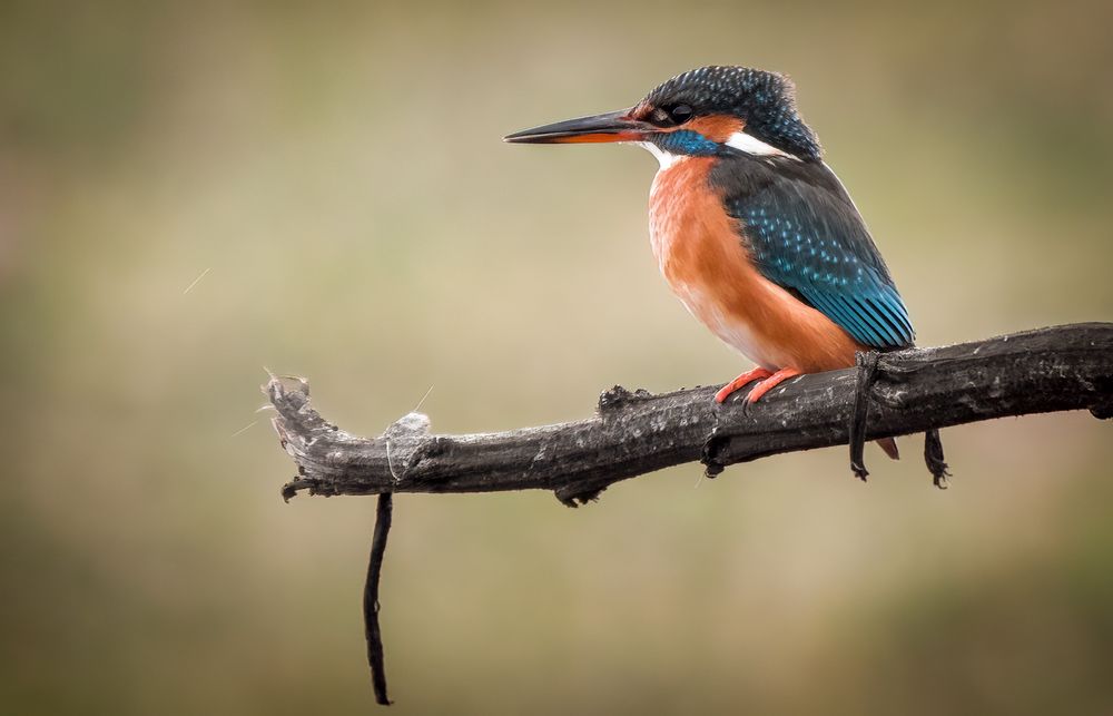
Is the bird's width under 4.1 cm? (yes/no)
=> no
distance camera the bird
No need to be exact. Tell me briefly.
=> Its depth is about 42 cm.
